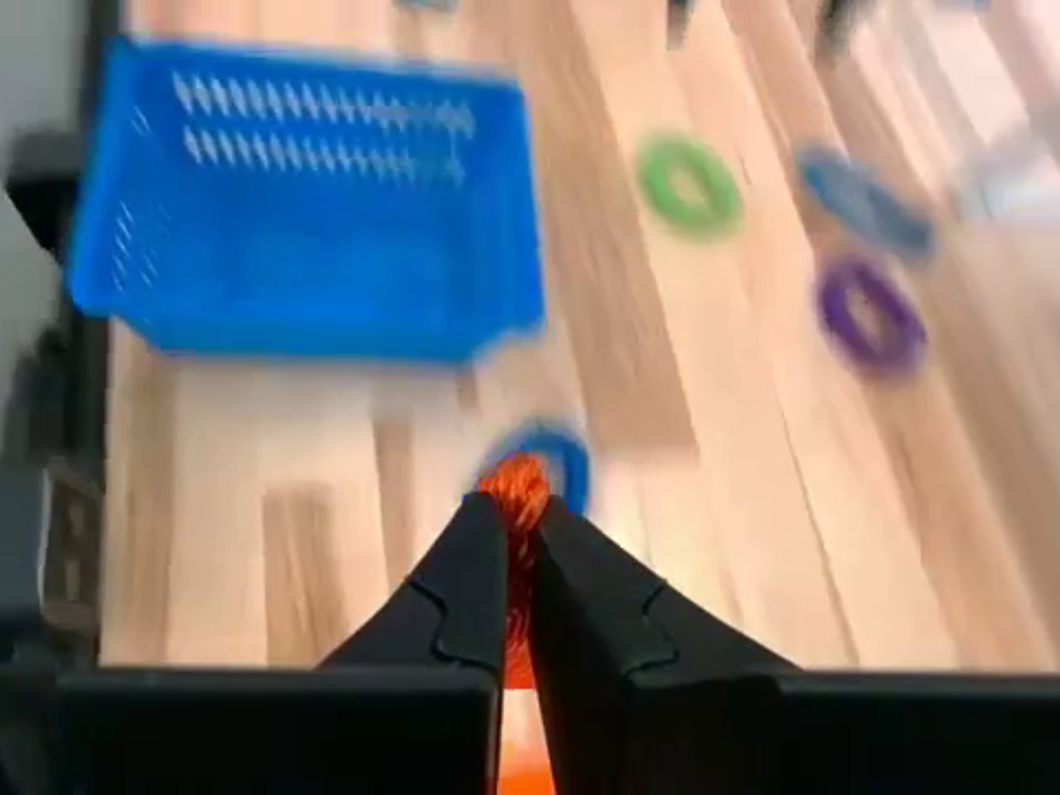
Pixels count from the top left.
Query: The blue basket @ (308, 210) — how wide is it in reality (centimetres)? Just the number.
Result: 15.2
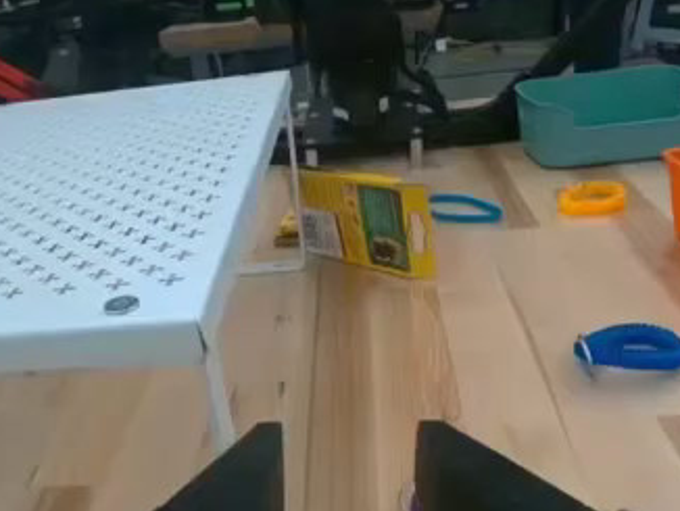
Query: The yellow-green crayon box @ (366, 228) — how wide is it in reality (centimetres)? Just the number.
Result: 6.6
